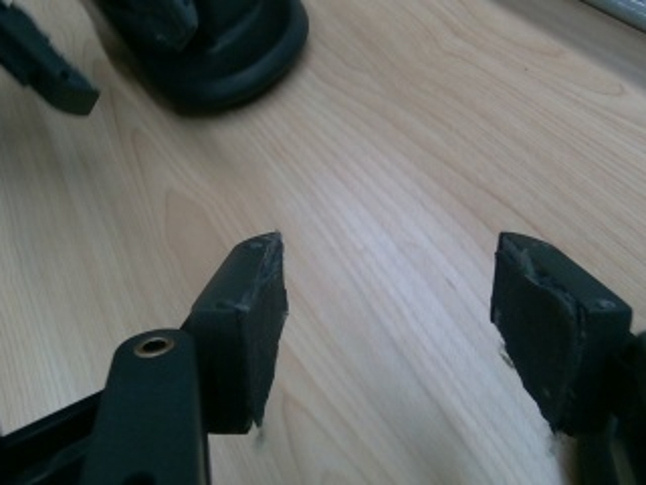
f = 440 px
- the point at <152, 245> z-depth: 22.1 cm
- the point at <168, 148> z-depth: 25.5 cm
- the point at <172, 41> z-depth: 21.7 cm
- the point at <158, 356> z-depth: 6.8 cm
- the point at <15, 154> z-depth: 27.6 cm
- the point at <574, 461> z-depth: 14.0 cm
